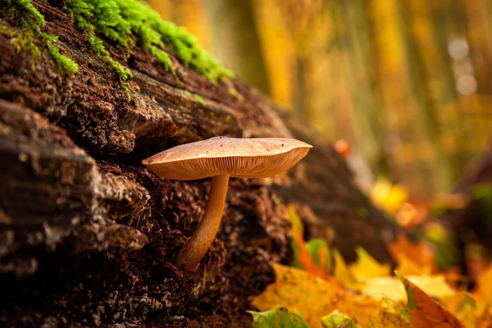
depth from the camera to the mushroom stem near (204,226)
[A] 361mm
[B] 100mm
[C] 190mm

[C] 190mm

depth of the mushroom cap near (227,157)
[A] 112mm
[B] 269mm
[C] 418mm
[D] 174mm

[D] 174mm

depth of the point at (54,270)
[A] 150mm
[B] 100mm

[A] 150mm

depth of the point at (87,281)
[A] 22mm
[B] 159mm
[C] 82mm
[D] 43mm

[B] 159mm

